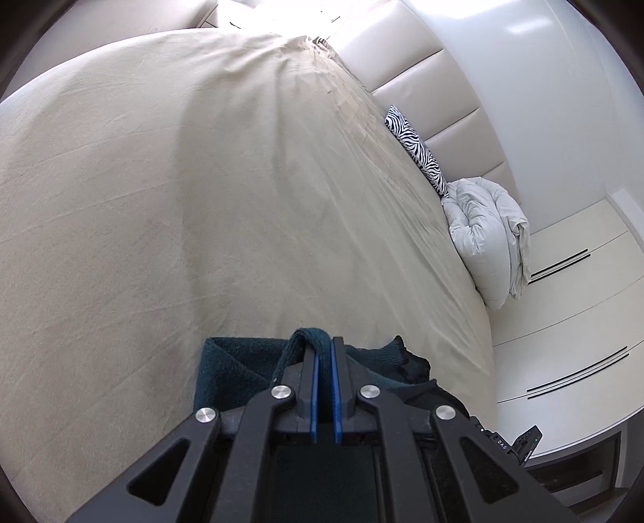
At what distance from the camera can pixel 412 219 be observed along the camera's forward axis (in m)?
0.634

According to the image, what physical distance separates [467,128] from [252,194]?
1729mm

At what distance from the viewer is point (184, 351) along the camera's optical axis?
126 mm

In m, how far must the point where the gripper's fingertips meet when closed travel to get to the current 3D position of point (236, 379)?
0.057

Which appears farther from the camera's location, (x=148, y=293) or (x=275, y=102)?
(x=275, y=102)

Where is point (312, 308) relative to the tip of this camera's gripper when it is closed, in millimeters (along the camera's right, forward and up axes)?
(-5, 93, 4)

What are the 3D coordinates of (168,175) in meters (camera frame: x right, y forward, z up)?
(-0.114, 0.149, 0.075)

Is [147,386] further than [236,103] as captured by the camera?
No

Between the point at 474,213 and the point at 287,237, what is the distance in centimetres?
121.4

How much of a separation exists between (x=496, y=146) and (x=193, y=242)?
195.9 centimetres

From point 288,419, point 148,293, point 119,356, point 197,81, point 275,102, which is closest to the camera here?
point 288,419

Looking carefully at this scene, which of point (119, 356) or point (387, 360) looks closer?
point (119, 356)

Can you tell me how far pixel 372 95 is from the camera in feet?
4.012

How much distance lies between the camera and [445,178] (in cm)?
149.0

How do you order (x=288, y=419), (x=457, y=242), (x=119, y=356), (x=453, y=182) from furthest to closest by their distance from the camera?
(x=453, y=182)
(x=457, y=242)
(x=119, y=356)
(x=288, y=419)

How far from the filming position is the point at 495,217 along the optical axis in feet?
3.256

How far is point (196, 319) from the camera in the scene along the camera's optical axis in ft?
0.455

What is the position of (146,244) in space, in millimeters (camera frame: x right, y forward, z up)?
(-108, 126, 19)

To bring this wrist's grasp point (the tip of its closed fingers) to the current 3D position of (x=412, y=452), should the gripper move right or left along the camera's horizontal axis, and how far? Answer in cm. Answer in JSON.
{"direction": "right", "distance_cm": 2.4}

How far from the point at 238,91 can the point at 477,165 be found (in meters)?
1.755

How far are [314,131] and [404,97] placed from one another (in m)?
1.338

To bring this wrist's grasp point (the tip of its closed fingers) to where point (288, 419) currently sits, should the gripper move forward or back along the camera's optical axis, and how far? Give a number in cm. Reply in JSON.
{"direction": "back", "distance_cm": 6.2}

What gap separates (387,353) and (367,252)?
145 mm

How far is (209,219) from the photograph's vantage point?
0.169m

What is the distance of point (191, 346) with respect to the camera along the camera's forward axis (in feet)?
0.426

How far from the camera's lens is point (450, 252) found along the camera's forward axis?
2.965 feet

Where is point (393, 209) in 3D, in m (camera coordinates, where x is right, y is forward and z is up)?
(0.170, 0.525, 0.148)
